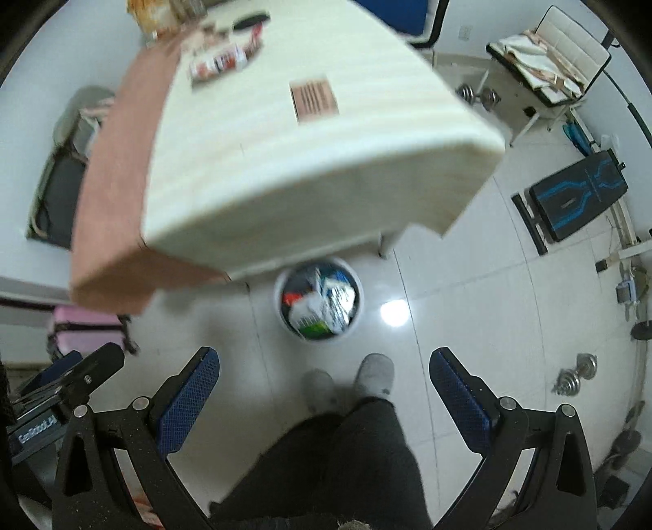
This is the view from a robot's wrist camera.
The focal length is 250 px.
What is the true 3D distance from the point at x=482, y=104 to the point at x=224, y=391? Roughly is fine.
around 2.00 metres

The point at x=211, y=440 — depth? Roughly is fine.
around 0.91 metres

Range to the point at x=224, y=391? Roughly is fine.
around 0.94 metres

